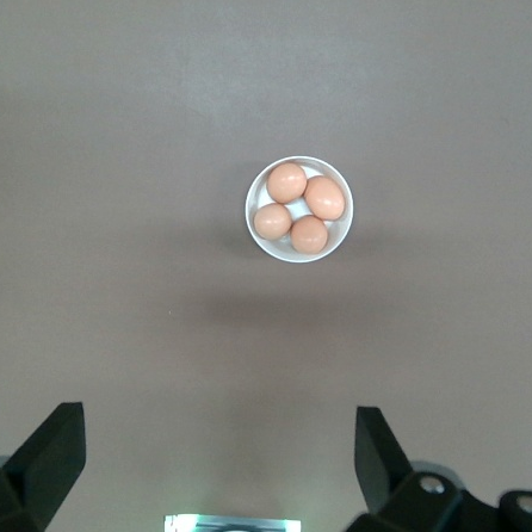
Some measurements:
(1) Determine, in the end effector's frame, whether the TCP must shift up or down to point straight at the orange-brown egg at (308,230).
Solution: Up.
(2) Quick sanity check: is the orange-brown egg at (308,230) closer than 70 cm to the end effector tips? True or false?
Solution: True.
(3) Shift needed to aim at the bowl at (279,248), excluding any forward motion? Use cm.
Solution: Right: 4.3 cm / up: 1.5 cm.
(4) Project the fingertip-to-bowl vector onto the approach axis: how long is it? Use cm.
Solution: 38.0 cm.
